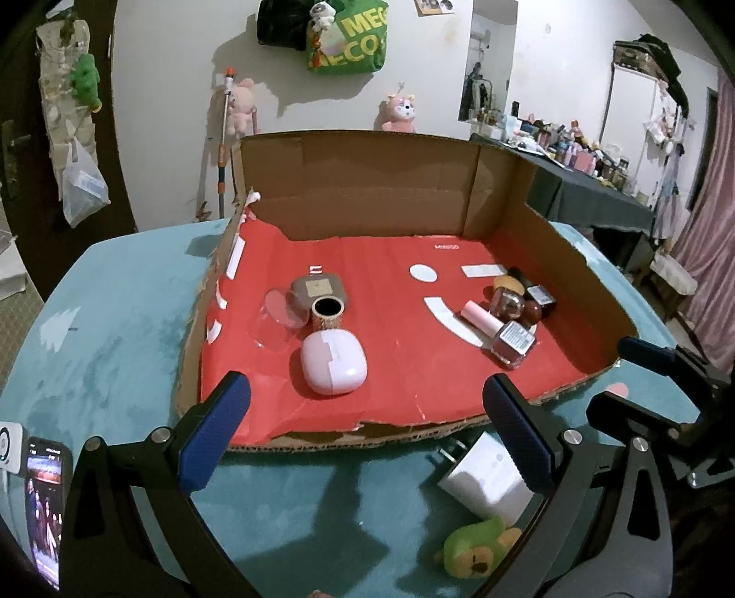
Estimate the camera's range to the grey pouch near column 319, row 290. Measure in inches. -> 9.9 in.
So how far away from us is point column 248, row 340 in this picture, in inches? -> 8.2 in.
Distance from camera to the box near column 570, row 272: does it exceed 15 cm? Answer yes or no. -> Yes.
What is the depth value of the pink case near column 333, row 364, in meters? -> 0.189 m.
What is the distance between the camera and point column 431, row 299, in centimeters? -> 28.3 cm.
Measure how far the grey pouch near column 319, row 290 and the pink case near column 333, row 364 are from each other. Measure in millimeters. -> 83 mm.
